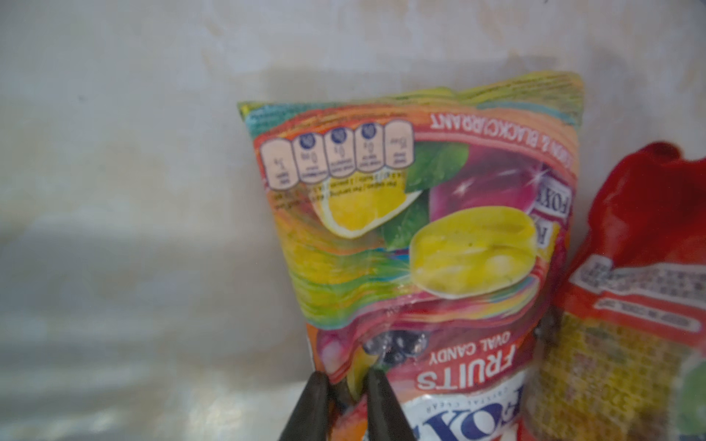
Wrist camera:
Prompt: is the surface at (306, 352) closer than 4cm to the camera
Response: no

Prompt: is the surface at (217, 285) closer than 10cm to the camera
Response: yes

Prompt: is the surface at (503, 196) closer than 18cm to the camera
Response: yes

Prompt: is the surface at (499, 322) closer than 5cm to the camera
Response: no

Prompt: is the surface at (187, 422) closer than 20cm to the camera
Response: yes

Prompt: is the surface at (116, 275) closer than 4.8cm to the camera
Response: no

